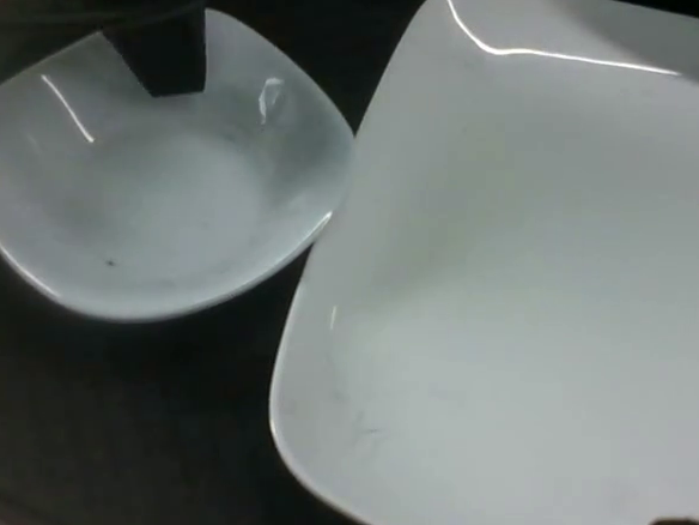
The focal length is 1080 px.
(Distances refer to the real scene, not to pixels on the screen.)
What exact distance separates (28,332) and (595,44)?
246mm

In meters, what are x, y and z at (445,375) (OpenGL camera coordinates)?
(0.033, -0.039, -0.370)

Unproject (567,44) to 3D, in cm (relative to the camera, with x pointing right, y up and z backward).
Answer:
(8.7, 8.7, -44.1)

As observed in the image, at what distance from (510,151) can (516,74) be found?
0.121ft

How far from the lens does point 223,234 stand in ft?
1.315

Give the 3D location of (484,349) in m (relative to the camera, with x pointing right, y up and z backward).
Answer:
(0.047, -0.030, -0.375)

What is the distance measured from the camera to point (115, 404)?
1.198 feet

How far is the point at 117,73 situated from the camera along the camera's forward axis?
16.65 inches

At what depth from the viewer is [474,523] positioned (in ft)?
1.117

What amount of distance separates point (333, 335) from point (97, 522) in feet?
0.330

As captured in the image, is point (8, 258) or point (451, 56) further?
point (451, 56)

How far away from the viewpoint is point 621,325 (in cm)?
38.1

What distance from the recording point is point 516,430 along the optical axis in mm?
359

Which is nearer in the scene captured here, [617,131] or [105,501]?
[105,501]

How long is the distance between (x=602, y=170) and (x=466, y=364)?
0.100 m

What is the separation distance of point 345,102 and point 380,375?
0.122 metres

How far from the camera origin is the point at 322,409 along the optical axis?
0.361 m

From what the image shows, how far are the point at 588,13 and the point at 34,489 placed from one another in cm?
27.7

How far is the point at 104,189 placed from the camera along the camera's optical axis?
0.411 meters

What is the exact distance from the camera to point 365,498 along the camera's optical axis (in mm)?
339
